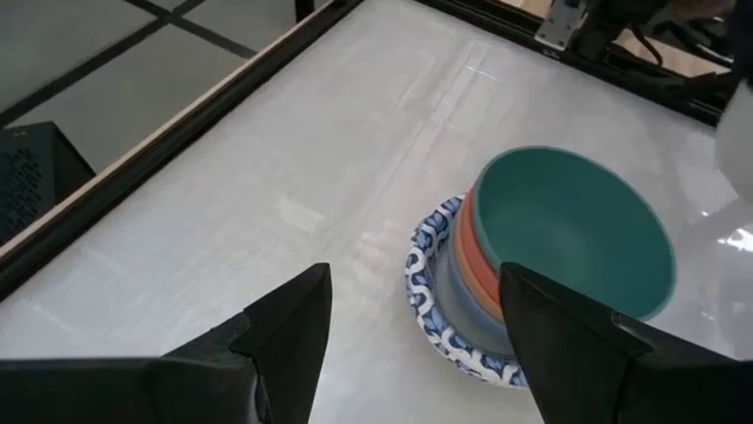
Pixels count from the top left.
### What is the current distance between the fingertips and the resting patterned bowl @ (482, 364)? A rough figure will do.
23 centimetres.

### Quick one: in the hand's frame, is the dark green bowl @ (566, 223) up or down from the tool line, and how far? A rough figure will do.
7 centimetres down.

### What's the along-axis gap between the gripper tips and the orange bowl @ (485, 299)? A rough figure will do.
15 centimetres.

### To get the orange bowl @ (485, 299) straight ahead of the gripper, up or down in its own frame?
Down.

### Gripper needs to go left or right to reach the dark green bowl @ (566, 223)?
Right.

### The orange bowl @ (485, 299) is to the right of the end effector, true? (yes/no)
Yes.

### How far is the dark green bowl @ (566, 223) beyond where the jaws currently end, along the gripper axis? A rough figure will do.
23 centimetres.

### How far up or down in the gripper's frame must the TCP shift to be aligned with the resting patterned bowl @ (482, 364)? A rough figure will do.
16 centimetres down.

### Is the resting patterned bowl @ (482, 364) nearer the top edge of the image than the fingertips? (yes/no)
No.

